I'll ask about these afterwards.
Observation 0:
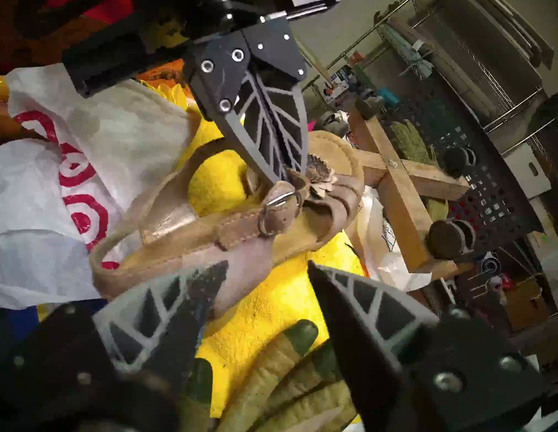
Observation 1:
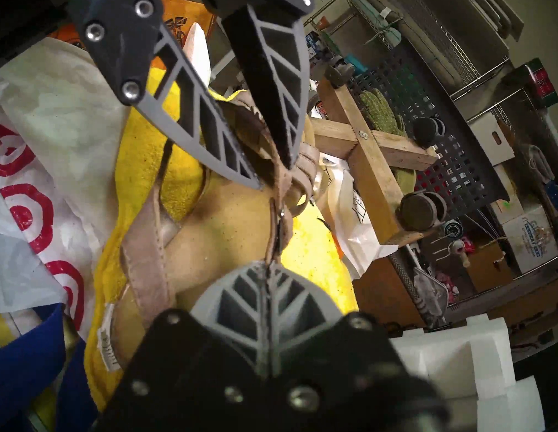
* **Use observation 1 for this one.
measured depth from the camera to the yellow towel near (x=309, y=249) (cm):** 29
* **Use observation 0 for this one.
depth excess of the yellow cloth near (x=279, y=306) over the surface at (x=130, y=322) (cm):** 13
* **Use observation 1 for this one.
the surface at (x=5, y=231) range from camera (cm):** 11
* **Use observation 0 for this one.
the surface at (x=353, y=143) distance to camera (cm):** 48
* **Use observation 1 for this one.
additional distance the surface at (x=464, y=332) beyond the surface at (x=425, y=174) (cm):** 21
